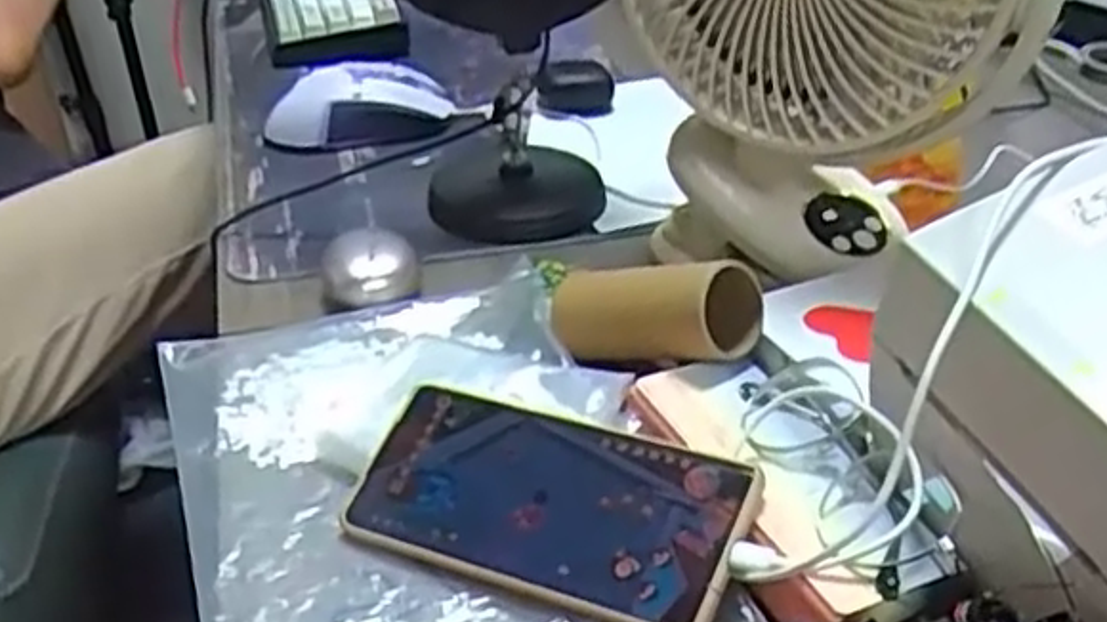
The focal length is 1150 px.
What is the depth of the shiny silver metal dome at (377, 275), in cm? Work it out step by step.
Edges: (321, 272), (420, 272)
Real size ≈ 5.3 cm
Size in pixels = 420 - 321 = 99 px
Depth = focal length · real size / size in pixels = 1150 · 5.3 / 99 = 61.6 cm
